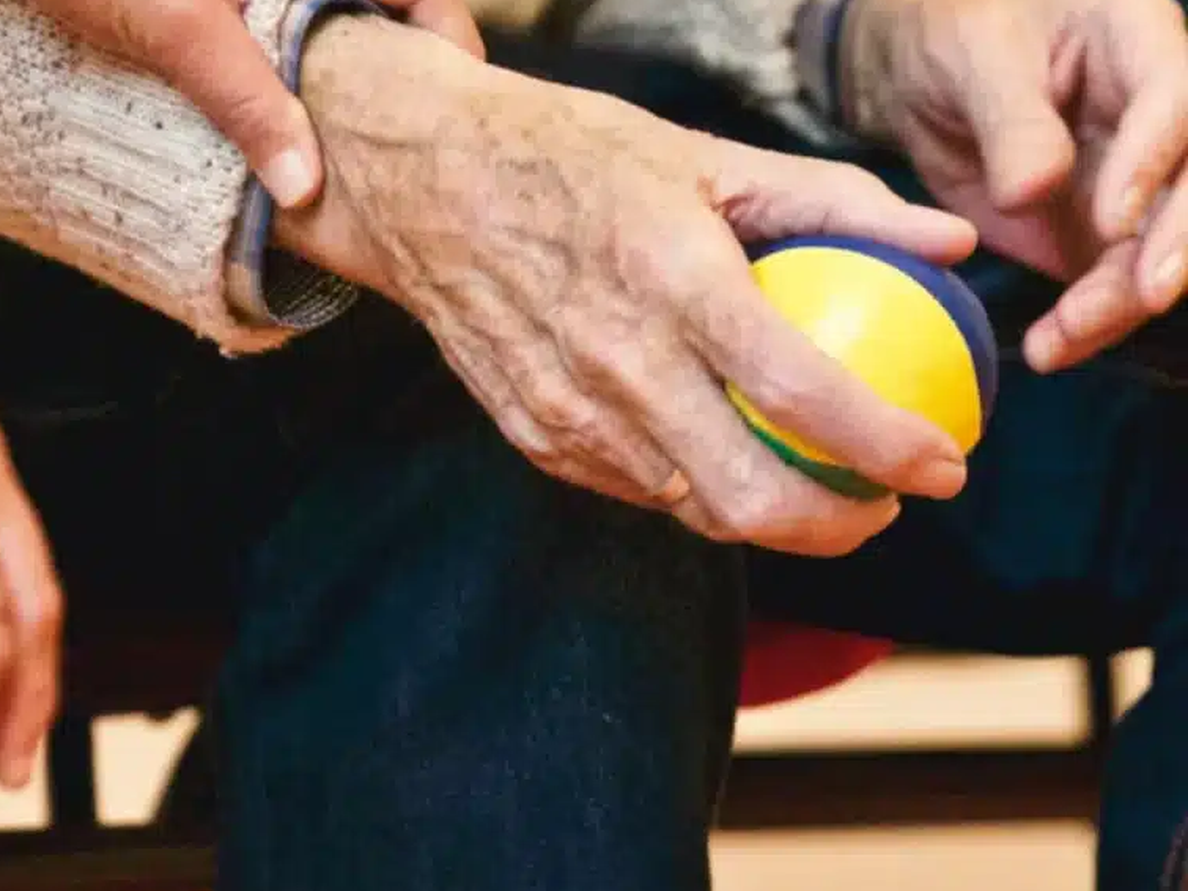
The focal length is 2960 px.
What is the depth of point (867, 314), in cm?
70.3
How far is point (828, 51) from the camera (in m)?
0.95
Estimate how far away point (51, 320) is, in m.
0.86
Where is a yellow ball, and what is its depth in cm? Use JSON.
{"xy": [880, 339], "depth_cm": 70.2}
